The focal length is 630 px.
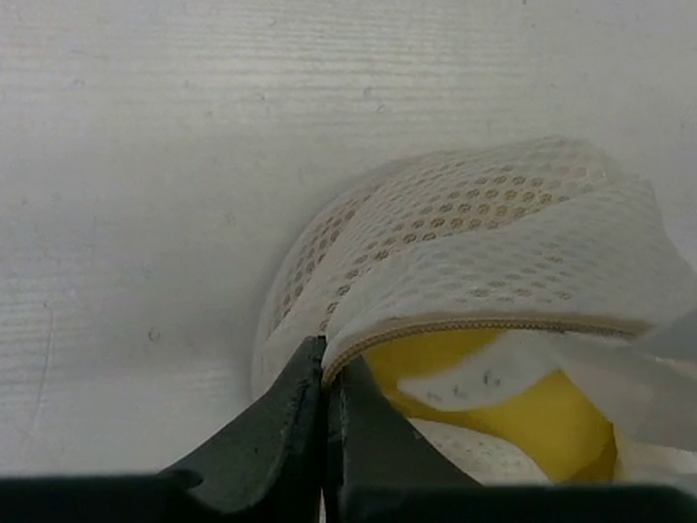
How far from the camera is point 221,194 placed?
0.219m

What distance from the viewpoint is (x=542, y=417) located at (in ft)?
0.729

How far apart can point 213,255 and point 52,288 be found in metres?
0.052

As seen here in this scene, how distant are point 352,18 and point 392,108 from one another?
3.5cm

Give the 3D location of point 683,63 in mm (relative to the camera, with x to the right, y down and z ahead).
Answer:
(146, -86, 264)

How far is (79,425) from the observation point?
0.218m

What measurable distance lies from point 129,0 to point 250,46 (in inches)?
1.59

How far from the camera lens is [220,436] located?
3.61 inches

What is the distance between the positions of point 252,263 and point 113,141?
6.1 centimetres

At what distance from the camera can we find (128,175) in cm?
21.0

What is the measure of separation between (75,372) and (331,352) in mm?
125

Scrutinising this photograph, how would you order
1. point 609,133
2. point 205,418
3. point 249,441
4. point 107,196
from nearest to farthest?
point 249,441, point 107,196, point 205,418, point 609,133

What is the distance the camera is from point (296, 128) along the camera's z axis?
0.223 metres

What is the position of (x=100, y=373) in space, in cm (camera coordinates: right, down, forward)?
(-8.4, 3.8, 21.7)

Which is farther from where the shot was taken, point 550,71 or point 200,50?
point 550,71

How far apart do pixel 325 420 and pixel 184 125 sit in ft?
0.463

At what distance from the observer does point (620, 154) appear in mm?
261

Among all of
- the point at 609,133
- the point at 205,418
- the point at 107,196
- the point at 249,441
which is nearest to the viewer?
the point at 249,441

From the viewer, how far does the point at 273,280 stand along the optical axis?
22.8 centimetres

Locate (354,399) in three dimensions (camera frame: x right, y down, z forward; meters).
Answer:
(0.001, 0.023, 0.106)

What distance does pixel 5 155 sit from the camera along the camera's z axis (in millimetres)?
199

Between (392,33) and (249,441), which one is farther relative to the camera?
(392,33)
